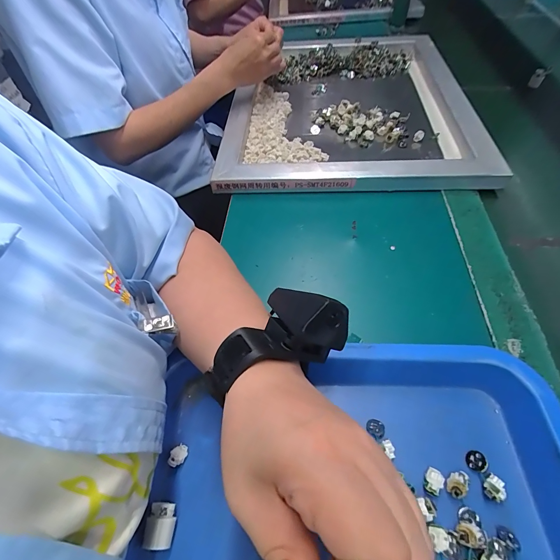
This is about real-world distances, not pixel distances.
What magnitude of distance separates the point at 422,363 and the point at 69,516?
0.859 ft

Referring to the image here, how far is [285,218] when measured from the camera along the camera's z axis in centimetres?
49.4

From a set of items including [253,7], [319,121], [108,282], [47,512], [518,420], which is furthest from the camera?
[253,7]

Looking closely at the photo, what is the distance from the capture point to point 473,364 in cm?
27.3

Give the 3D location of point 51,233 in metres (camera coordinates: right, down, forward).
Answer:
(-0.136, -0.028, 0.187)

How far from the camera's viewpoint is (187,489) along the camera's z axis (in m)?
0.26

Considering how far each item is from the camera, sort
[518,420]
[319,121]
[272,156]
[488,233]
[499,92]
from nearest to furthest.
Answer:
[518,420]
[488,233]
[272,156]
[319,121]
[499,92]

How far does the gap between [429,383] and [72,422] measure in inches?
10.93

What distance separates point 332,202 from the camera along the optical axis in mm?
472

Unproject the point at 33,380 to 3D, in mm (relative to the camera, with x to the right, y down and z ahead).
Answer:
(-118, 48, 150)

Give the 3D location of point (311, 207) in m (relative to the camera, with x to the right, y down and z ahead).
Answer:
(0.047, -0.112, 0.479)

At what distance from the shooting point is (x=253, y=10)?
116.8 centimetres

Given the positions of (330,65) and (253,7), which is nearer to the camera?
(330,65)

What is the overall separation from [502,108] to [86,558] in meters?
0.97

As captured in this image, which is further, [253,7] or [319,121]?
[253,7]

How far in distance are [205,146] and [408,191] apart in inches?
19.50

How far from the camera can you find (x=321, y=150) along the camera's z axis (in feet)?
1.66

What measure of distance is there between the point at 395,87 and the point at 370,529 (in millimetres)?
766

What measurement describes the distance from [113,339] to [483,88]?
83.9 centimetres

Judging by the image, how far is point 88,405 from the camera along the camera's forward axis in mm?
165

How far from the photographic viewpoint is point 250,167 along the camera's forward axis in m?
0.47

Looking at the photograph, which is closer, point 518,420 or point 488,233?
point 518,420

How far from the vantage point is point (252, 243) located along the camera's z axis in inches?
20.69
